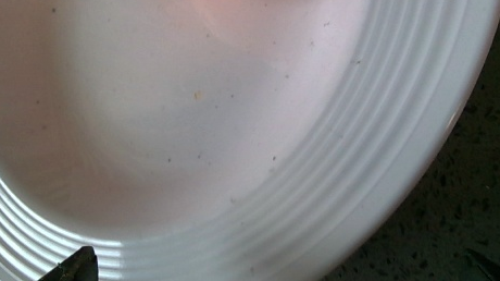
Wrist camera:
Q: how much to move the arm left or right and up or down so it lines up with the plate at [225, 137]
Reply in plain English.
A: 0.013 metres to the left and 0.004 metres up, then it's aligned.
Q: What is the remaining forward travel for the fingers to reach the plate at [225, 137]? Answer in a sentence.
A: It's 0.055 metres.
